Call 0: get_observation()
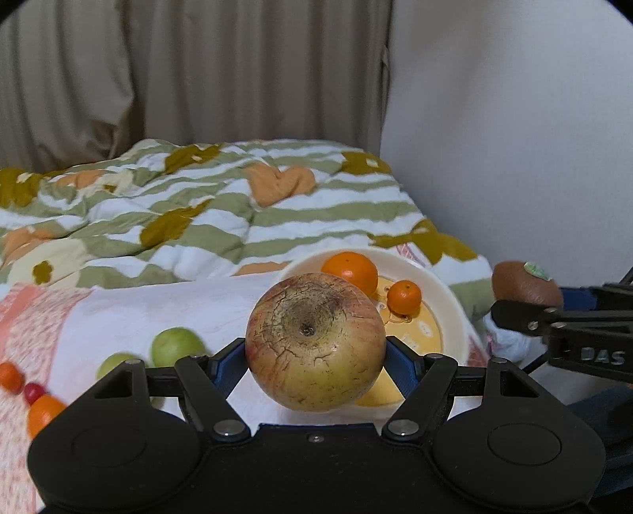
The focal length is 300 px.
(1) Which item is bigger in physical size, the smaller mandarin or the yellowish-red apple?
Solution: The yellowish-red apple.
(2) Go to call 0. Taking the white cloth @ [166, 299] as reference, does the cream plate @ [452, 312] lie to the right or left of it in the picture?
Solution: Right.
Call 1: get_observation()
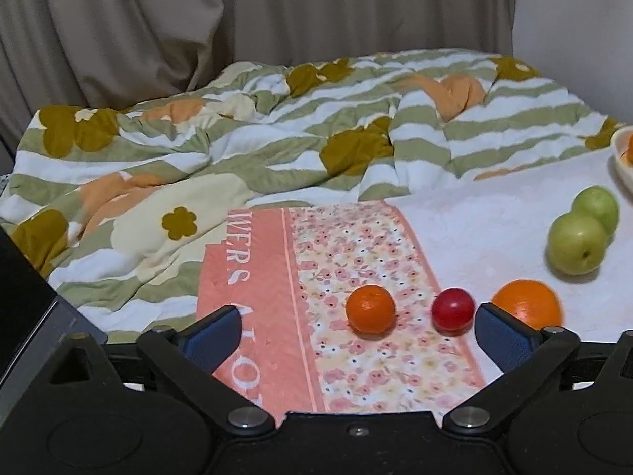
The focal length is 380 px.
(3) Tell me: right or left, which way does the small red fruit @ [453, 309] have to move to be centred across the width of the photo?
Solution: Left.
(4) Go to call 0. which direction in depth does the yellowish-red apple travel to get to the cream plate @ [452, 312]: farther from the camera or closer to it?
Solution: Farther.
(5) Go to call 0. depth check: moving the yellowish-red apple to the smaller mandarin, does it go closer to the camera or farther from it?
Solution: Farther.
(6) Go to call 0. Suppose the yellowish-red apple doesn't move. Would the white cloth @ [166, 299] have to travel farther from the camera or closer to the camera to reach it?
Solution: Closer.
